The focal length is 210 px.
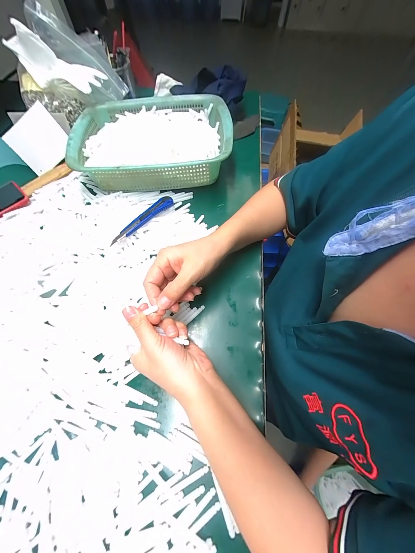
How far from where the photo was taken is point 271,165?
2.352 feet

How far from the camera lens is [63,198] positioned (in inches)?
16.15

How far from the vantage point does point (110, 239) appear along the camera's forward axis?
0.37m

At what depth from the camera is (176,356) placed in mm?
214

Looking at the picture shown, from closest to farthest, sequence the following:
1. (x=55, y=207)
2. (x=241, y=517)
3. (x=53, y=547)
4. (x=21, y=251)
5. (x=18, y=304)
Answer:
1. (x=241, y=517)
2. (x=53, y=547)
3. (x=18, y=304)
4. (x=21, y=251)
5. (x=55, y=207)

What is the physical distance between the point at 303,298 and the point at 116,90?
22.58 inches

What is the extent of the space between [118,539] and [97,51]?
76.7 cm

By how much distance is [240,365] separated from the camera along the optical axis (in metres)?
0.29

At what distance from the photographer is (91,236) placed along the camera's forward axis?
1.215 feet

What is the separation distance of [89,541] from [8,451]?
0.14m

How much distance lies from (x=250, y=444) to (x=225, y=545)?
109 millimetres

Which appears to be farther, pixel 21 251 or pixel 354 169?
pixel 21 251

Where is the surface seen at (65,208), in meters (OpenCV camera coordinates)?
(-0.274, -0.131, 0.400)

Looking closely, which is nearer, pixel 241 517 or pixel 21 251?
pixel 241 517

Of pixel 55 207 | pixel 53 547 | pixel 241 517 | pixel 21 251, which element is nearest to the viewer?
pixel 241 517

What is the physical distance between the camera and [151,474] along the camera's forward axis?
232mm

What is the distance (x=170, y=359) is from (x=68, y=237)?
30.6cm

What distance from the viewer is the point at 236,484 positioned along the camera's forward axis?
18.6 centimetres

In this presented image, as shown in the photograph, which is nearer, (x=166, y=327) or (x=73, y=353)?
(x=166, y=327)

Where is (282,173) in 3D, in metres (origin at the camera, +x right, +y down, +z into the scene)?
(0.225, -0.309, 0.620)

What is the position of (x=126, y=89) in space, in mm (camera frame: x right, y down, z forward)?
(-174, -403, 446)

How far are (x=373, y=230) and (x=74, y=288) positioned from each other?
0.39 metres

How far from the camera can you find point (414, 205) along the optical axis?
5.80 inches
